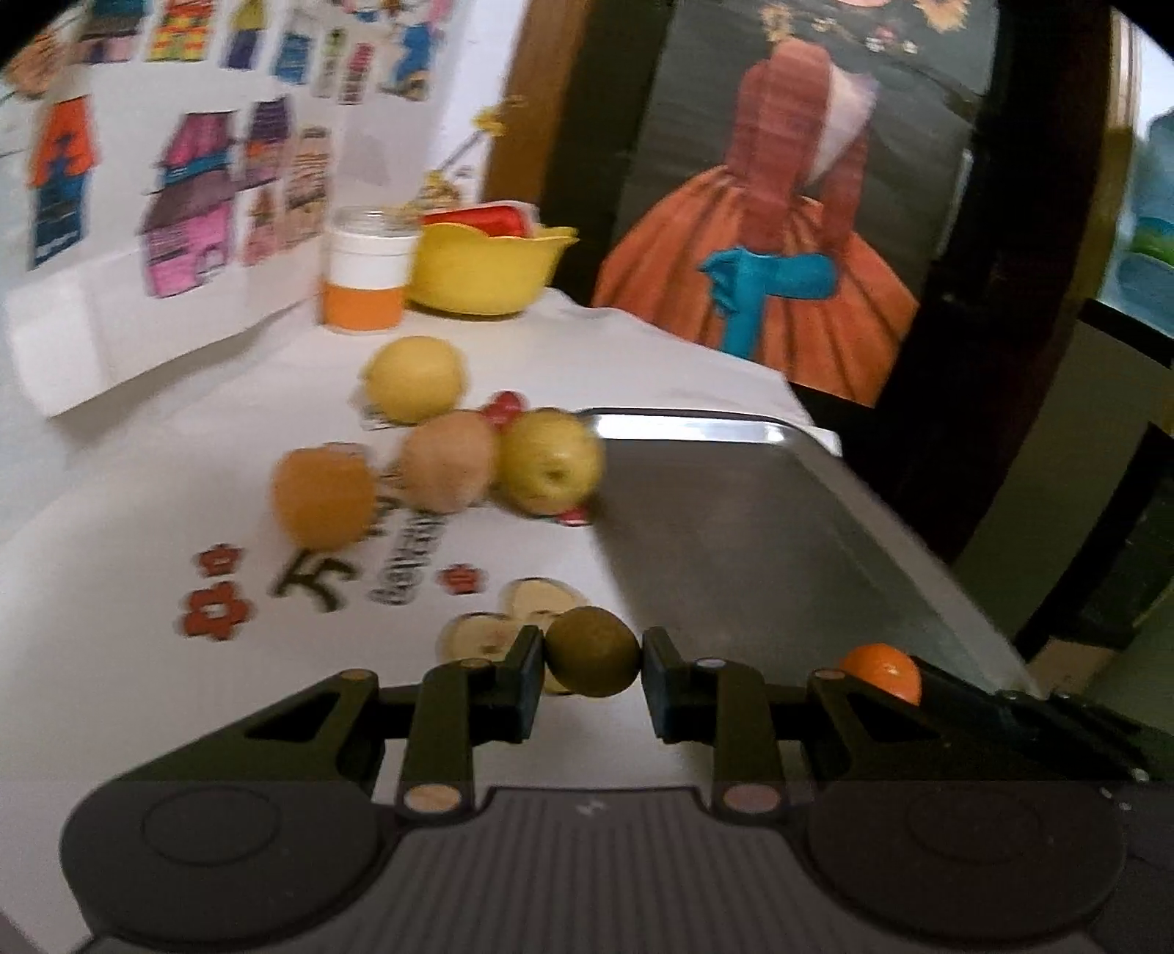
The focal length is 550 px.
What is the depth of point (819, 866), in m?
0.045
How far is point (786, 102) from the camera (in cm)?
68.2
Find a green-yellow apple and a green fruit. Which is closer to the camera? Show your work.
Green-yellow apple: pixel (548, 459), depth ≈ 25.0 cm
Green fruit: pixel (593, 654), depth ≈ 13.8 cm
Comparison: 13.8 < 25.0
Answer: green fruit
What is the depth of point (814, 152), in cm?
72.9
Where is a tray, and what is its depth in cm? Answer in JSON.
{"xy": [739, 538], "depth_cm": 30.3}
